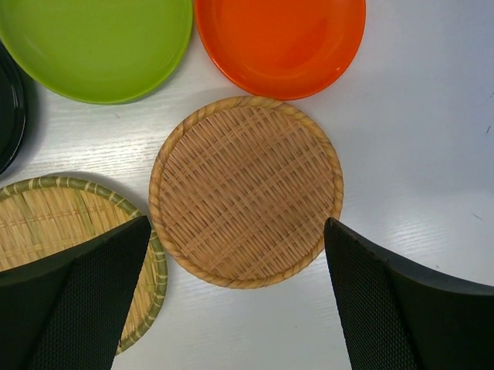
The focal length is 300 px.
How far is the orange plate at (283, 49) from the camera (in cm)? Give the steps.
Actual size ≈ 13.5 cm
Edges: (206, 50), (356, 50)
Size in pixels = 356 - 206 = 150 px
Distance from the camera = focal length · actual size / size in pixels = 300 · 13.5 / 150 = 27.0 cm
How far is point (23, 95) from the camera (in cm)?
23.9
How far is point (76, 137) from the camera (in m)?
0.26
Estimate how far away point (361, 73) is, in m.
0.29
